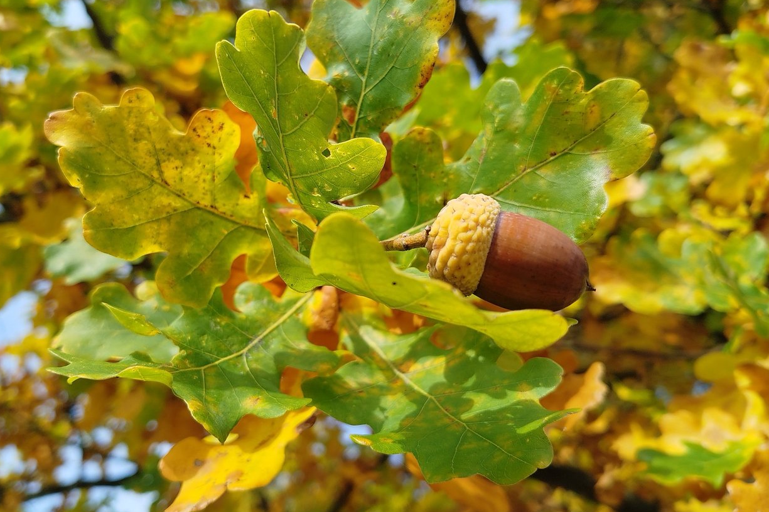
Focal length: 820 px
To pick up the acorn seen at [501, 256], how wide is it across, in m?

0.016 metres

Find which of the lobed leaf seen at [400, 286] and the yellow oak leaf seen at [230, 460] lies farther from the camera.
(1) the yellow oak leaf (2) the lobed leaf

(1)

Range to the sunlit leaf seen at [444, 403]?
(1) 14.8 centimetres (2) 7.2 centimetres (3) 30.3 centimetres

(1)

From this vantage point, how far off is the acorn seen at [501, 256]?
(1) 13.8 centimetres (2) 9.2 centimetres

(1)

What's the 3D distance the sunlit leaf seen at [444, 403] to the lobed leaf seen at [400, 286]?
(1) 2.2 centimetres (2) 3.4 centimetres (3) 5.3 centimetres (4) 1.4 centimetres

(2)

